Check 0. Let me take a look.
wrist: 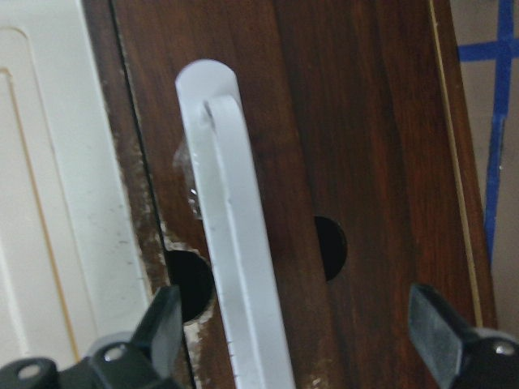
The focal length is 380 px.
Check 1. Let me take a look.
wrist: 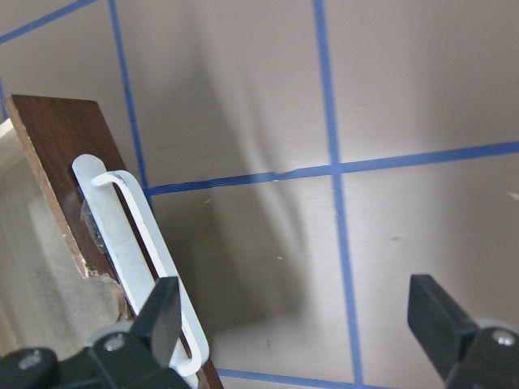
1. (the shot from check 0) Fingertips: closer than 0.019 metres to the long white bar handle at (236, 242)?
nope
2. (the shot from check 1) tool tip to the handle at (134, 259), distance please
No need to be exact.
It's 0.16 metres.
